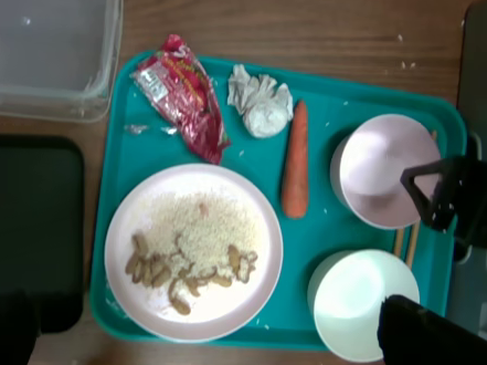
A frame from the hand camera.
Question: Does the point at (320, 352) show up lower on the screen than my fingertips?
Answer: Yes.

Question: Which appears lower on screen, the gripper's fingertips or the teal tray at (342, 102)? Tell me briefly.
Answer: In the photo, the gripper's fingertips appear lower than the teal tray at (342, 102).

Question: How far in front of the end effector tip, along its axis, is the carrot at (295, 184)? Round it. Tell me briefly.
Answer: Roughly 27 centimeters ahead of the tips.

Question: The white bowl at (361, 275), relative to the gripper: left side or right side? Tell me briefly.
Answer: Right!

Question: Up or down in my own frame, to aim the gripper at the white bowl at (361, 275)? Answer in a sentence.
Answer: In the gripper's frame, pointing straight at the white bowl at (361, 275) requires the gripper to move down.

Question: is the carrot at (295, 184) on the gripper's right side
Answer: yes

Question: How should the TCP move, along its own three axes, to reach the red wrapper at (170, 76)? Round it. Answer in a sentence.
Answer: The fingertips need to go 4 centimeters left, 1 centimeter up and 31 centimeters forward.

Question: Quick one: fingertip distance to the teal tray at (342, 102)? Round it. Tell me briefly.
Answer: Around 38 centimeters, I'd say.

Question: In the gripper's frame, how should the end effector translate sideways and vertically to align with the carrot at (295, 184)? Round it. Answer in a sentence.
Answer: In the end effector's frame, pointing the fingers straight at the carrot at (295, 184) calls for a shift of 9 centimeters right and 10 centimeters down.

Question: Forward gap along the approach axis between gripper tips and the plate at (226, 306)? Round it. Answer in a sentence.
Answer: I'd say 22 centimeters.

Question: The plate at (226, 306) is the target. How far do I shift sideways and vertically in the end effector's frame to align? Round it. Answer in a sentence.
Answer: The in-plane displacement from the gripper axis to the plate at (226, 306) amounts to 2 centimeters right and 22 centimeters down.

